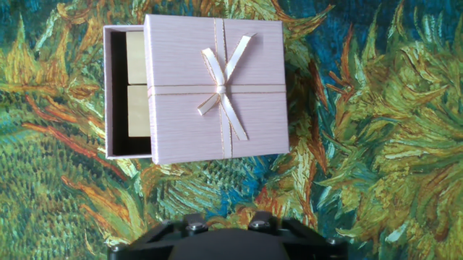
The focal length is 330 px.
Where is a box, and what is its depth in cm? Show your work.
Pixel: (236, 128)
Edges: (195, 17), (198, 160)
Size in the image = √((198 − 195)² + (160 − 17)²) = 143 px
True size ≈ 14.8 cm
Depth = focal length × true size / size in the image = 330 × 14.8 / 143 = 34.2 cm
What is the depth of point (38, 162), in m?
0.422
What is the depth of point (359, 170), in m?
0.423
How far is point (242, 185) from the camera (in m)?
0.422
